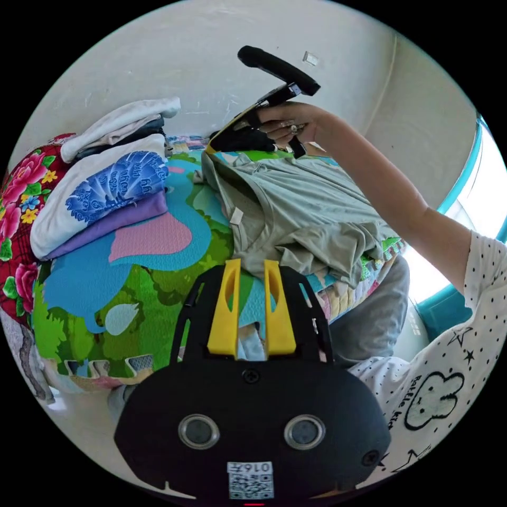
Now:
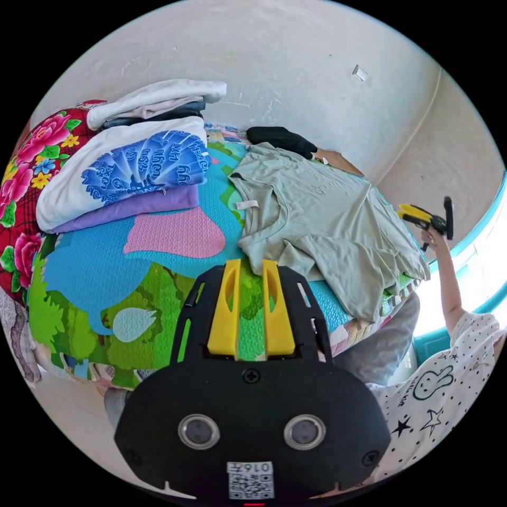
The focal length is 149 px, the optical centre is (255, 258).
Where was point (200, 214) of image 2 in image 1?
[169, 218]
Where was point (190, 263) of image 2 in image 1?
[163, 259]
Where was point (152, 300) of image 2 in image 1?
[134, 295]
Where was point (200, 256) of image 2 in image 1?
[171, 252]
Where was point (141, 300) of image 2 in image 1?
[126, 297]
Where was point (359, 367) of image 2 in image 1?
[358, 341]
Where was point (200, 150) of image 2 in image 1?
[158, 163]
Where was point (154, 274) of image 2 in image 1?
[134, 274]
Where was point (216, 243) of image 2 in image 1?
[184, 238]
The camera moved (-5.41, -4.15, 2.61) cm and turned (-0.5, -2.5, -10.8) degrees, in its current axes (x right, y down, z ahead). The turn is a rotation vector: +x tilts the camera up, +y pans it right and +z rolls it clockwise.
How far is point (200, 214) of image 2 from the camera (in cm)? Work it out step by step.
Same point in image 1: (169, 218)
Lens distortion: too large to triangulate
Estimated depth ≈ 30.1 cm
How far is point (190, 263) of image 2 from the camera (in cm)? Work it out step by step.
Same point in image 1: (163, 259)
Lens distortion: too large to triangulate
Estimated depth ≈ 24.0 cm
